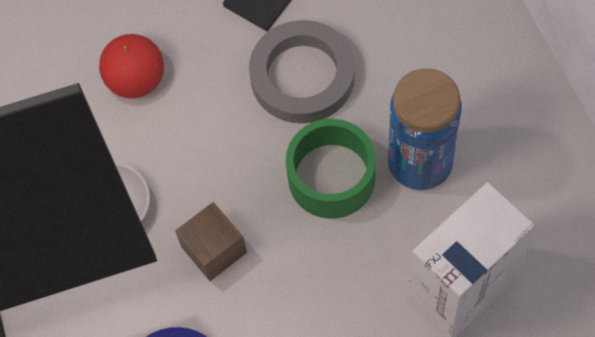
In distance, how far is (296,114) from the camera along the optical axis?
133.6 centimetres

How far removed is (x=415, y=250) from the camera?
3.718 ft

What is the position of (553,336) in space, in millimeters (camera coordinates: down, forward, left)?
(166, 1247, -253)

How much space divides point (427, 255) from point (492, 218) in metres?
0.069

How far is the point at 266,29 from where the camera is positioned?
1398mm

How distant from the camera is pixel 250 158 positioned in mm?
1341

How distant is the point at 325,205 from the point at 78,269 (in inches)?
10.55

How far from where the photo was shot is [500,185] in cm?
131.4

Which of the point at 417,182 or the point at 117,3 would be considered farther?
the point at 117,3

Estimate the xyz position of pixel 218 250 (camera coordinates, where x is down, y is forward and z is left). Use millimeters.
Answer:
(82, 1249, 78)

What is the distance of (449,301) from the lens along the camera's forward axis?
3.776 ft

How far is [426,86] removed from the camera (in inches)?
47.00

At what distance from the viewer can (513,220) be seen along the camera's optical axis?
1140mm

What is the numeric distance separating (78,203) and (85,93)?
38.2cm

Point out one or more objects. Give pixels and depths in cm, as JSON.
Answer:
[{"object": "cube", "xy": [211, 241], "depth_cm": 125.3}]

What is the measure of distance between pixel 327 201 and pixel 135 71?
0.248 meters

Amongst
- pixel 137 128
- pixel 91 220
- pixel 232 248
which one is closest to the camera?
pixel 91 220

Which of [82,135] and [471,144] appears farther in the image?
[471,144]
